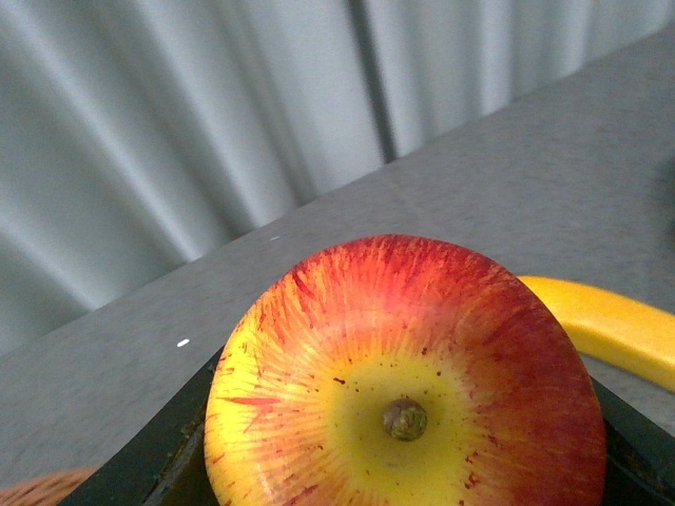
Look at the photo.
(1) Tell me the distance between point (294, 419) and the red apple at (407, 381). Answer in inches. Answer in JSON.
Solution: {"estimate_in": 0.7}
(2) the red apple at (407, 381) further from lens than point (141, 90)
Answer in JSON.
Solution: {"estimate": false}
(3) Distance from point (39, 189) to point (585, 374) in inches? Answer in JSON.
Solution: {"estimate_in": 16.5}
